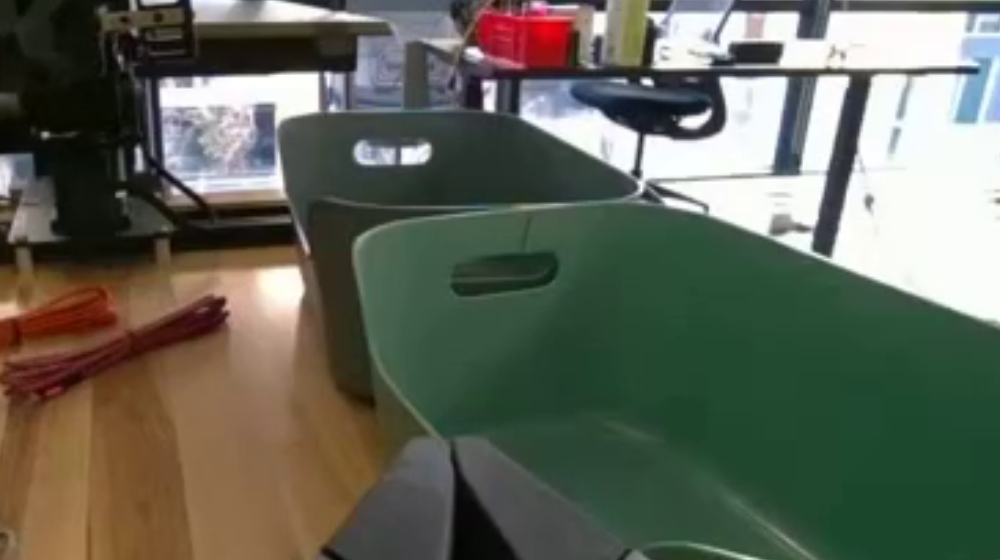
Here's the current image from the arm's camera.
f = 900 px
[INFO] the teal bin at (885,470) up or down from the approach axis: down
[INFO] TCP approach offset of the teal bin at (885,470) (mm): 212
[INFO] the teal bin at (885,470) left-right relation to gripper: right
